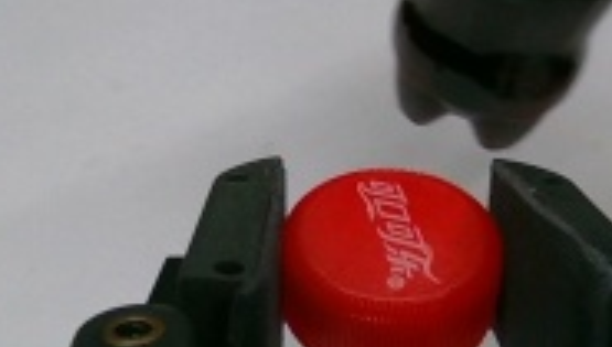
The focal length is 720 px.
What distance is there between the point at (x=77, y=61) and the red cola bottle cap at (x=392, y=272) in centimeters? Tell me briefly.
It comes to 30.5 cm.

Checking: how far is the point at (x=355, y=239) from my camera right now in centimeters? Tell me briefly.
10.0 cm from the camera.

Depth reading at the point at (x=454, y=38) in centimeters? Tell me briefly.
Roughly 21.0 cm.

